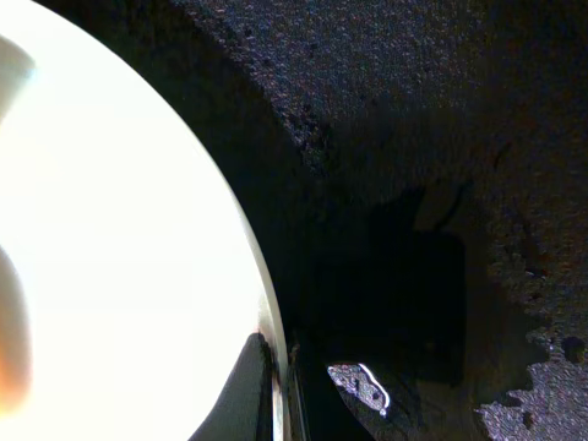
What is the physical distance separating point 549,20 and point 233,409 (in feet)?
0.305

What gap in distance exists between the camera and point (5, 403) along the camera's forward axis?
12.2cm

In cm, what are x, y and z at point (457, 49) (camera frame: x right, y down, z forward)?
(3.4, -3.5, 8.4)

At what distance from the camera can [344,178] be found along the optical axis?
0.301ft

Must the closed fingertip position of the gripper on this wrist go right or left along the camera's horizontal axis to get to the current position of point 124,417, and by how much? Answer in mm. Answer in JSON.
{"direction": "left", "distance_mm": 45}

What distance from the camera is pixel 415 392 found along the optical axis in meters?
0.099

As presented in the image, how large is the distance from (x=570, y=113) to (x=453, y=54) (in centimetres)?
2.6

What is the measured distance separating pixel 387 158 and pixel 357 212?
14mm

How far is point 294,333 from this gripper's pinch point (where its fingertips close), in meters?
0.011

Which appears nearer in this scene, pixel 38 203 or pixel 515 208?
pixel 515 208

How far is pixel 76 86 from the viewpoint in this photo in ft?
0.319

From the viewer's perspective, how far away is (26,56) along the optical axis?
0.097 metres

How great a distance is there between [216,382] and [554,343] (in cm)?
8.4

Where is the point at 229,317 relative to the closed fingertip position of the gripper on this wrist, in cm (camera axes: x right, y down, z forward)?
(-1.1, -0.8, 1.1)

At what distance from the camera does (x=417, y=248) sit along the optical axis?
0.305 feet

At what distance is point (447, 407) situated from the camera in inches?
3.89

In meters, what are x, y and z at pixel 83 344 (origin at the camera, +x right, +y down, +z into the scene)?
(-0.063, 0.038, 0.116)

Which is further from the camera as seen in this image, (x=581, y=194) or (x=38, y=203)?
(x=38, y=203)

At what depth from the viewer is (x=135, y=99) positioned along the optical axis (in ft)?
0.311

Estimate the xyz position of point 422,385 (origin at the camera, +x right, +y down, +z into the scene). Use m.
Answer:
(0.031, 0.040, 0.099)

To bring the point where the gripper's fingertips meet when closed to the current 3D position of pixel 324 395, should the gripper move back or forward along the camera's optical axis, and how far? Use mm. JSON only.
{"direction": "back", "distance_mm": 30}

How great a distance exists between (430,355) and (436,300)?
14 millimetres

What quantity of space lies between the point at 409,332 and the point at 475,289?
18mm

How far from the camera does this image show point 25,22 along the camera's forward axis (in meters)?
0.091
